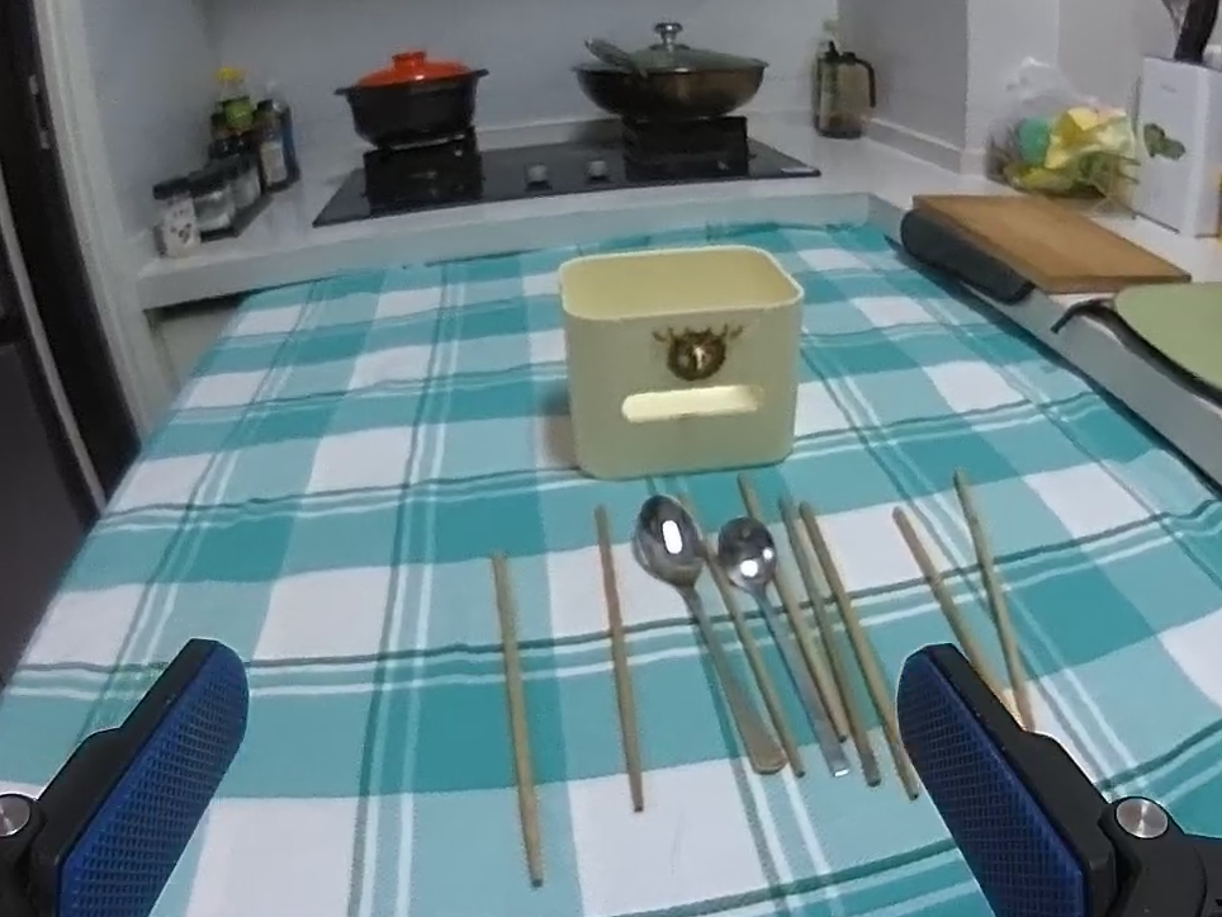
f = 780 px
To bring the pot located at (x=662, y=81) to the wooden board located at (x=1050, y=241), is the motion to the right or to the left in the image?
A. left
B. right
B.
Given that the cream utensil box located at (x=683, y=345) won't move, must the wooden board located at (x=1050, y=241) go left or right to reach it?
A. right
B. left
B.
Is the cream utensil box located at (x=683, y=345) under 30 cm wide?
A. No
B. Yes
B.
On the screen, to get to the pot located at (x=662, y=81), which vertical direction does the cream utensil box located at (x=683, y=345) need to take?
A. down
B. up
B.
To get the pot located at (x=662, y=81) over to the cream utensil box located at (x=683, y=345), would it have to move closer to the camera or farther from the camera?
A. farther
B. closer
B.
